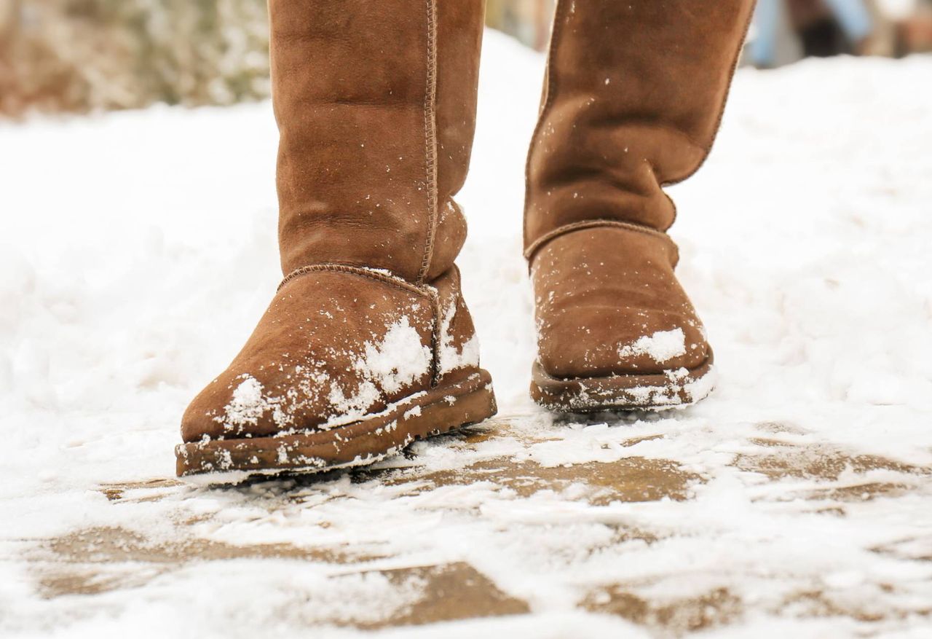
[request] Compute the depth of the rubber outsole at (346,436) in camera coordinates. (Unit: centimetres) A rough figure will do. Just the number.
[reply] 83
